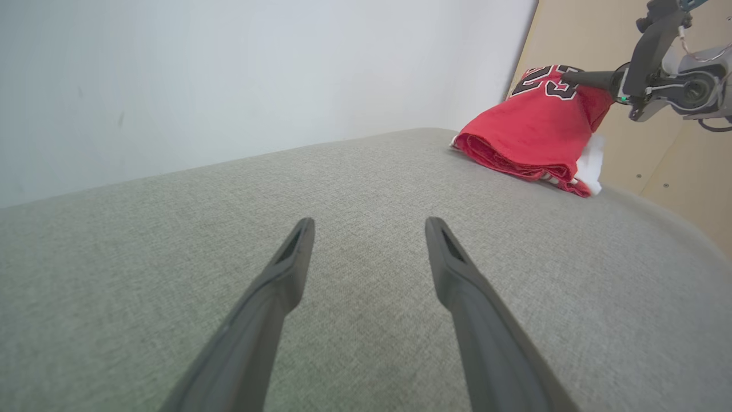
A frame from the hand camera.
How much depth separates pixel (496, 341) from pixel (645, 389)? (Unit: cm)
5.0

How much depth separates pixel (247, 322) from pixel (647, 377)? (Unit: cm)
5.2

How much depth separates pixel (493, 348) from pixel (613, 391)? (Unit: cm)
4.9

Distance of pixel (512, 342) from camera < 10 cm? (Y/N)
Y.

